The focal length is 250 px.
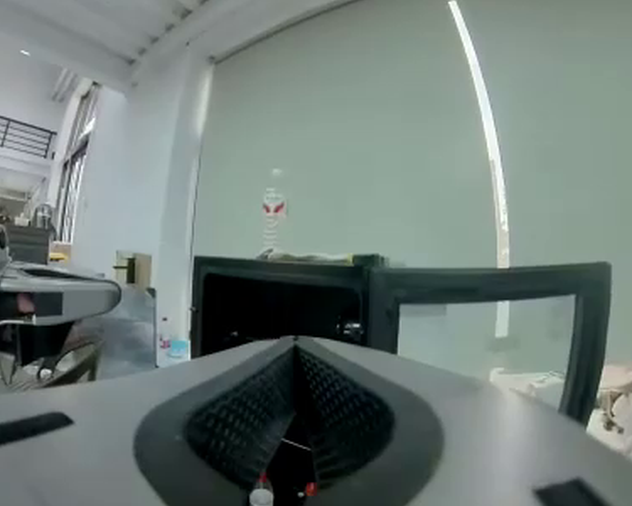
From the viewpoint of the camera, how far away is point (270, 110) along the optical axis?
1393 mm

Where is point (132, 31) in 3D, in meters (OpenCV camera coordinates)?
(-1.761, -2.085, 1.496)

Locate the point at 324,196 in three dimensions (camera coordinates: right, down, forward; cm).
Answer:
(4.3, -27.7, 122.0)

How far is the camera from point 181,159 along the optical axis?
1.61 metres

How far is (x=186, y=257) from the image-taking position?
168.0 cm

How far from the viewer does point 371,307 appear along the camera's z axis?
0.30m

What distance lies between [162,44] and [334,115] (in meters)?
2.04

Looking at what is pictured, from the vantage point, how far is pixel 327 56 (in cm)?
121.2

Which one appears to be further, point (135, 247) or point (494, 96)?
point (135, 247)

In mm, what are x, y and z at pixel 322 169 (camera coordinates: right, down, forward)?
(37, -420, 1226)

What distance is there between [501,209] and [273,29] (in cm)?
186.0

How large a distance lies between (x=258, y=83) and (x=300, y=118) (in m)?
0.52

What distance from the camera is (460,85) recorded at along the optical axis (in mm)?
907

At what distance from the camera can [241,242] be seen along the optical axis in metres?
1.46

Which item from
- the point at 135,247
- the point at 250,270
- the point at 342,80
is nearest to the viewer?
the point at 250,270

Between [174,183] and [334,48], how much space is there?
138.8cm

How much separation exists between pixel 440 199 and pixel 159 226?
5.498ft

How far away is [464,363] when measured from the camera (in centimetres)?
32.7

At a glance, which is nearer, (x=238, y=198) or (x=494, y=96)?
(x=494, y=96)

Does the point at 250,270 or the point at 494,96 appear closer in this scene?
the point at 250,270

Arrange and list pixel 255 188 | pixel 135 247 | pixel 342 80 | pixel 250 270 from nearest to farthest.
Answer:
pixel 250 270 < pixel 342 80 < pixel 255 188 < pixel 135 247

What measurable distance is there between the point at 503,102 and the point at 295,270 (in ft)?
3.75

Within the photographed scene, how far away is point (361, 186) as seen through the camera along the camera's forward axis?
113.5 cm
